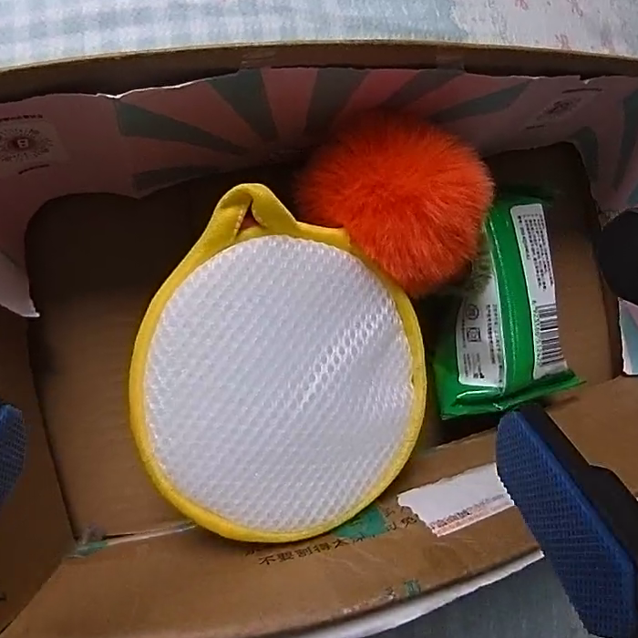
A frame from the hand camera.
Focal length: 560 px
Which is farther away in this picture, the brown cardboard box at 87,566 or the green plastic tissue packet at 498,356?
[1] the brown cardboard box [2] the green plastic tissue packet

[2]

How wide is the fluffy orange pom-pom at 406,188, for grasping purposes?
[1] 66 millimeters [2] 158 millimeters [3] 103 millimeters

[1]

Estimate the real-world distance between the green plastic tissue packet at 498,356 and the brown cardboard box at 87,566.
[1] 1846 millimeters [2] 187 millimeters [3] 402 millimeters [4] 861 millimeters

[2]

